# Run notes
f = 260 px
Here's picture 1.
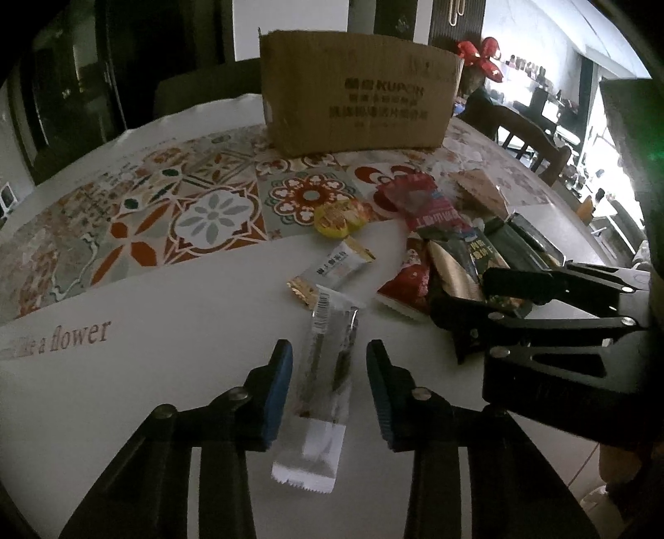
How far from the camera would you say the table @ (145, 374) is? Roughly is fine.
Around 12 cm.
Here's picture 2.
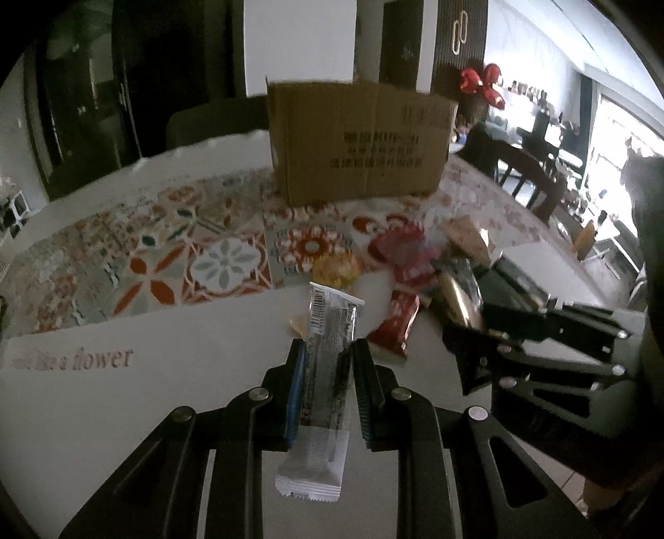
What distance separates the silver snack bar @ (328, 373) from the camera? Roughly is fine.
I'd say 11 cm.
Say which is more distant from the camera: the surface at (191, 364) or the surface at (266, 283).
The surface at (266, 283) sits farther back.
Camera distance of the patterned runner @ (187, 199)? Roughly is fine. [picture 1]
It's roughly 22 cm from the lens.
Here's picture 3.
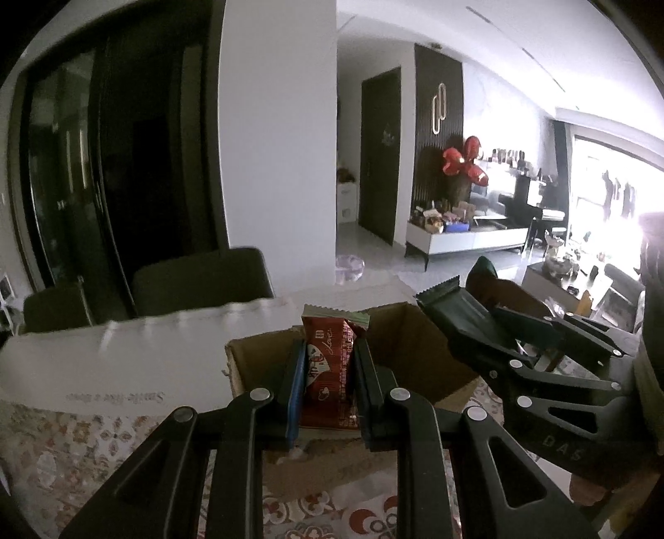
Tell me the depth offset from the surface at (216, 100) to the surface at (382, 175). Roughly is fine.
Something like 193 cm.
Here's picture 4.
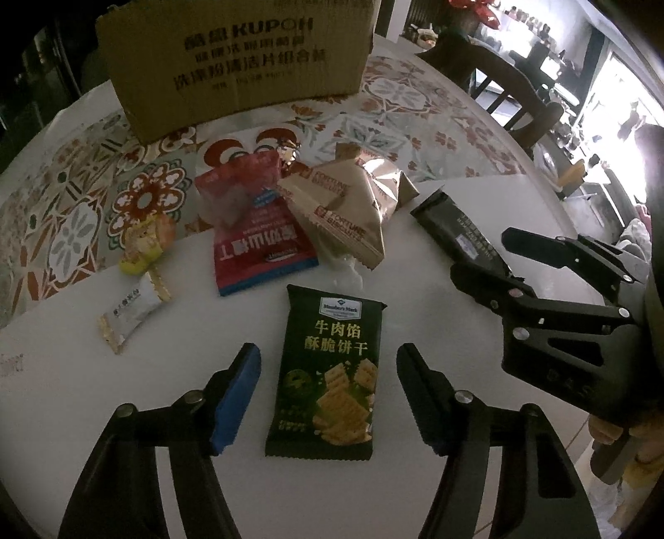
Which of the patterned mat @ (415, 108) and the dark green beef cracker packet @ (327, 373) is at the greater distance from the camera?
I'd go with the patterned mat.
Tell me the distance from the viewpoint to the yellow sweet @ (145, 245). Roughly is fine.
Somewhere near 12 cm.
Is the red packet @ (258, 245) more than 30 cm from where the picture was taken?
nope
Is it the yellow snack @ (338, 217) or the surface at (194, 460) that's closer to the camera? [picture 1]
The surface at (194, 460).
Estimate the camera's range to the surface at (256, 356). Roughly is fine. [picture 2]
I'd say 17 cm.
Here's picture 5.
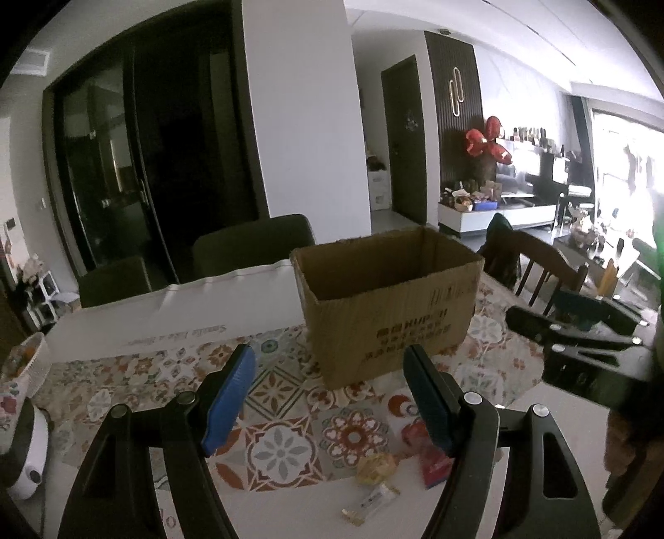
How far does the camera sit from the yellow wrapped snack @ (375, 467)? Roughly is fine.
Close to 21 cm.
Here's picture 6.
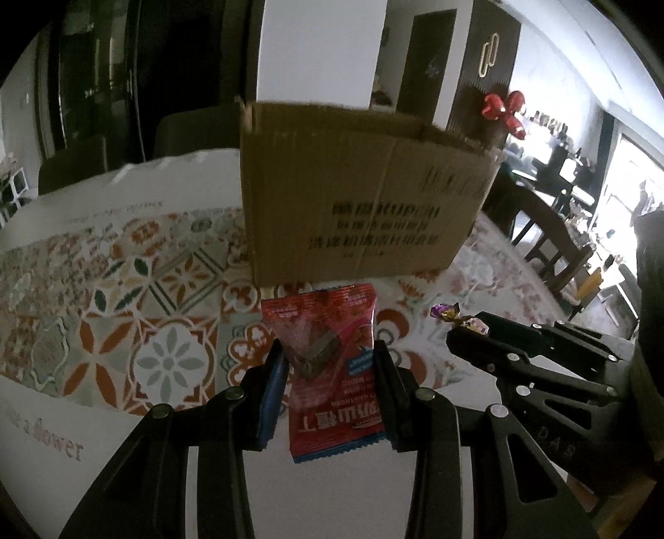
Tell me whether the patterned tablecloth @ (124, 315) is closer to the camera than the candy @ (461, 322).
nope
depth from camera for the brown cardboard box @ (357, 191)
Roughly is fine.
It's about 18 cm away.
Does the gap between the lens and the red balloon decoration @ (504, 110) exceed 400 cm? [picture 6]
nope
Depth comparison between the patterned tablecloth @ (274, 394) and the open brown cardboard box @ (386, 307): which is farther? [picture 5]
Looks like the patterned tablecloth.
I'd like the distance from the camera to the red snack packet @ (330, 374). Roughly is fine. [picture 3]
Roughly 10 cm from the viewpoint.
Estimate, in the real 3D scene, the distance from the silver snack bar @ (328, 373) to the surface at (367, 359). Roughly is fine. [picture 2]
About 2 cm apart.
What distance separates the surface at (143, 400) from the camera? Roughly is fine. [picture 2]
The camera is 14 cm from the surface at (143, 400).
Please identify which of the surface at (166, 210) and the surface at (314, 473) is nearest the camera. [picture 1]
The nearer one is the surface at (314, 473).
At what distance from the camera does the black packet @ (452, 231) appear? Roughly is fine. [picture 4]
I'd estimate 15 cm.
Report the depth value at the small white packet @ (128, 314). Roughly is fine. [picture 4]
It's 11 cm away.
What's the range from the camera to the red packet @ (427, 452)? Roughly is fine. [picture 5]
It's 21 cm away.
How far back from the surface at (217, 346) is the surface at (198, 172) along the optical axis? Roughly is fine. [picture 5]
86 cm behind.
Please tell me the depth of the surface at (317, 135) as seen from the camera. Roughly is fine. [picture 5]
I'd estimate 121 cm.
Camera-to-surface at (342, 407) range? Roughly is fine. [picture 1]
Roughly 11 cm from the viewpoint.
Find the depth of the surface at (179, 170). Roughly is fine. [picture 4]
It's about 16 cm away.
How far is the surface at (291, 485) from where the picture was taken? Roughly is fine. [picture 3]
That's 17 cm.
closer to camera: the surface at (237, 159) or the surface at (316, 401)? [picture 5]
the surface at (316, 401)
